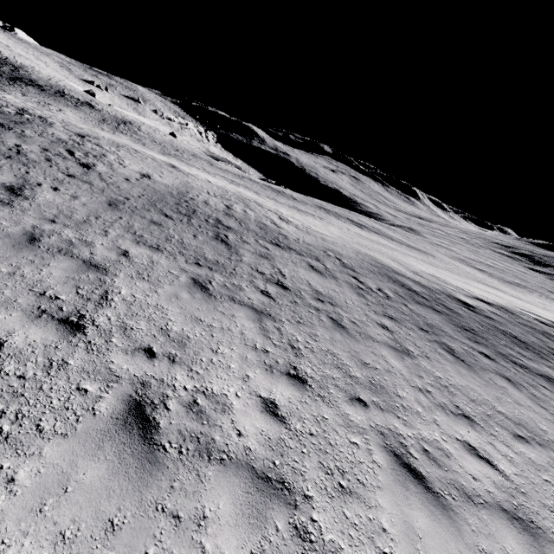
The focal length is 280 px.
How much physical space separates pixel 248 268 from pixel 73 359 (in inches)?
236

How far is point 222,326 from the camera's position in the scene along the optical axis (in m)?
6.14

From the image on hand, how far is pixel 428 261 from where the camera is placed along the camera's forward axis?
37.3 metres

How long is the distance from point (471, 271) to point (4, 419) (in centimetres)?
5996

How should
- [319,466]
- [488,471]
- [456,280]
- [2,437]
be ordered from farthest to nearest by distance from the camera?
1. [456,280]
2. [488,471]
3. [319,466]
4. [2,437]

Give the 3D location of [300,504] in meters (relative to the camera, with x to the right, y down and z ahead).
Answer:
(0.29, 2.76, 3.36)

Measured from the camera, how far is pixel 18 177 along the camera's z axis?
941 centimetres

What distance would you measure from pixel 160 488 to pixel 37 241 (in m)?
6.53

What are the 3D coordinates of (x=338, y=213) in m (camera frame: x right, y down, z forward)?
(12.92, -13.29, 57.84)

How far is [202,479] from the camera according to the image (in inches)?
127

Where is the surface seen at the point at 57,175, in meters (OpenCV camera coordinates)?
(-8.63, -4.00, 10.89)

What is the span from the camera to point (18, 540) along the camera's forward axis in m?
2.33

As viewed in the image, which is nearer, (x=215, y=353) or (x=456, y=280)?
(x=215, y=353)

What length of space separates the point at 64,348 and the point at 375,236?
4534 cm

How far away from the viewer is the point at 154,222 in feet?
33.4

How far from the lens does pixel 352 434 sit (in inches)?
183

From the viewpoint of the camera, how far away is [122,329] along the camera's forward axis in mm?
5016

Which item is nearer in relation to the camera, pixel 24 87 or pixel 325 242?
pixel 325 242

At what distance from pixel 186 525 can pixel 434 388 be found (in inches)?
248

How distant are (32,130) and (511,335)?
2668 centimetres

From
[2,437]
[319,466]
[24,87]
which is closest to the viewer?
[2,437]

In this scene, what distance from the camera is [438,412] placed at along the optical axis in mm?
6074

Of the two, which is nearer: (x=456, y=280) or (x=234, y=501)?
(x=234, y=501)
